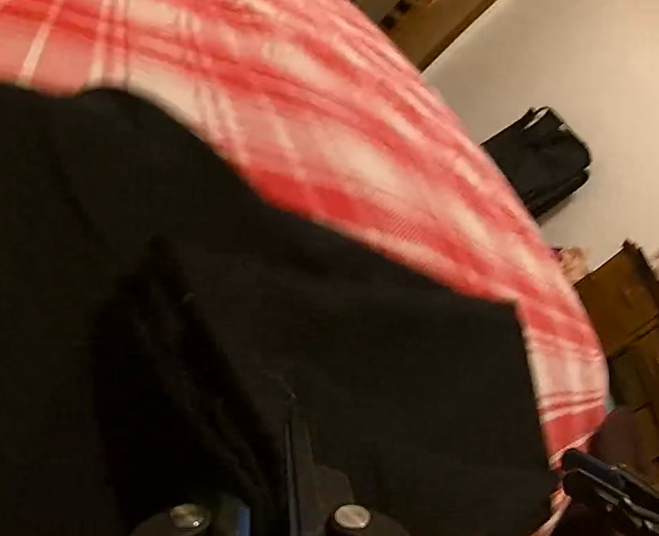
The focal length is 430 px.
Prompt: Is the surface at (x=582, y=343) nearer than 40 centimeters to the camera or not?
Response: No

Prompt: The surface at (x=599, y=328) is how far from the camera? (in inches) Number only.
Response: 56.6

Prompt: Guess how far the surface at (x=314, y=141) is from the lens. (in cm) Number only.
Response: 29.4

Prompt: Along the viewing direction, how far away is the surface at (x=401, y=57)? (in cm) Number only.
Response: 103.8

